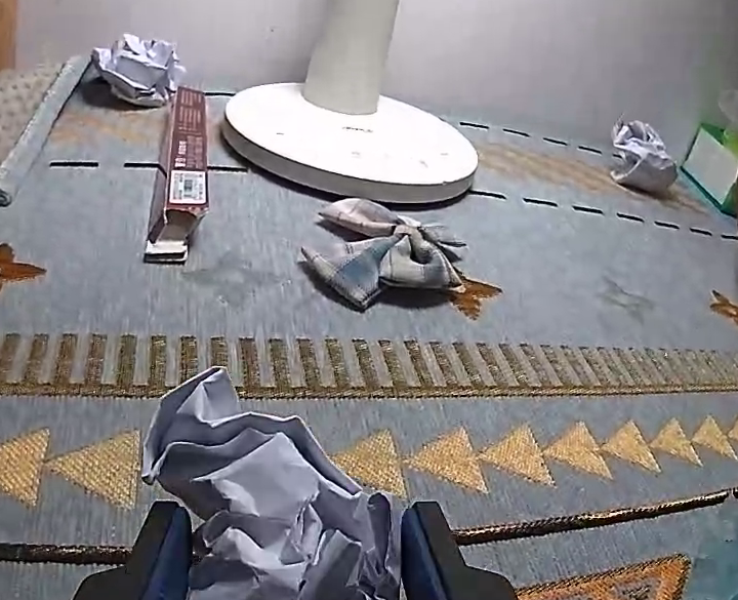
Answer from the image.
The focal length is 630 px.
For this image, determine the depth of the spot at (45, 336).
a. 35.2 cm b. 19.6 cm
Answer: b
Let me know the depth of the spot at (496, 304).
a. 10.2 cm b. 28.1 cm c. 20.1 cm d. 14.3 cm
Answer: b
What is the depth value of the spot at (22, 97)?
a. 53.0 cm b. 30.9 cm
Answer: b
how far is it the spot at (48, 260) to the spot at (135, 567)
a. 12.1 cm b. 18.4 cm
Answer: b
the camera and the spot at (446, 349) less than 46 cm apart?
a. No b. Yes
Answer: b
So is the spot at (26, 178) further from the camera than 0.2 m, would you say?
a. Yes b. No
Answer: a
